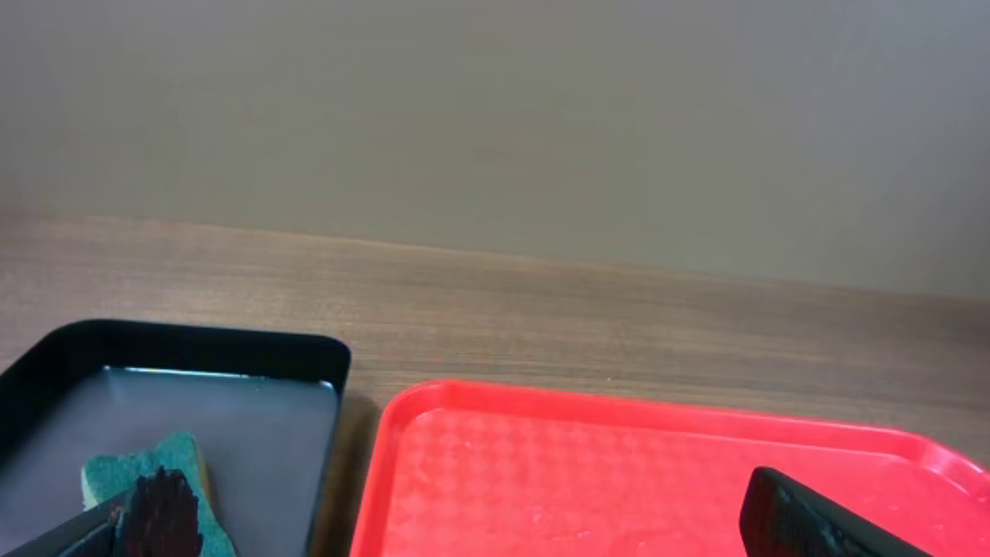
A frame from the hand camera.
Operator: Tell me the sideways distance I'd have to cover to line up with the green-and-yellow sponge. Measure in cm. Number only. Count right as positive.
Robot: -17.1
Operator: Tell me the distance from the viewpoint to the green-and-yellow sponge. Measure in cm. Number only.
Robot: 26.0
